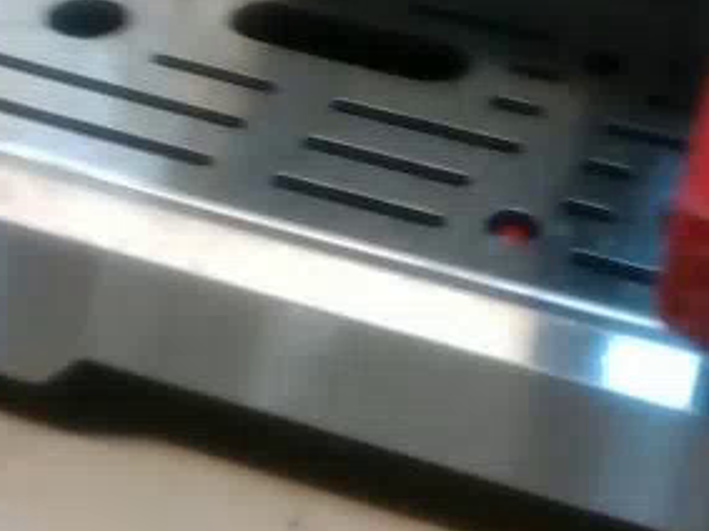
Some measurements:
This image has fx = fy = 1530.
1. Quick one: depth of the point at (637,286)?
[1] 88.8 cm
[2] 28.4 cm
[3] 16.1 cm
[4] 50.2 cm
[2] 28.4 cm
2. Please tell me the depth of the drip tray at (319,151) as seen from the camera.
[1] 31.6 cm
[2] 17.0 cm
[1] 31.6 cm
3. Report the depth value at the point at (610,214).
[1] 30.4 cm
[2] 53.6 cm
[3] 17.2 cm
[1] 30.4 cm
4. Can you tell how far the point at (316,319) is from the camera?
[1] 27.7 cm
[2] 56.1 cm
[1] 27.7 cm
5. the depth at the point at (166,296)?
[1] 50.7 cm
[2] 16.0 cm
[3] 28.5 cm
[3] 28.5 cm
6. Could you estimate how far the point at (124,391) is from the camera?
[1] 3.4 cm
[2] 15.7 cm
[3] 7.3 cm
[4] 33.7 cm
[4] 33.7 cm
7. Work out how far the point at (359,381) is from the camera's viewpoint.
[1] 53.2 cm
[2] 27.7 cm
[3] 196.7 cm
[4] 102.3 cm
[2] 27.7 cm
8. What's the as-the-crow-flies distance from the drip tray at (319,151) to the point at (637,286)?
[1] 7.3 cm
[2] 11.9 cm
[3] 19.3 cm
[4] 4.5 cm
[1] 7.3 cm
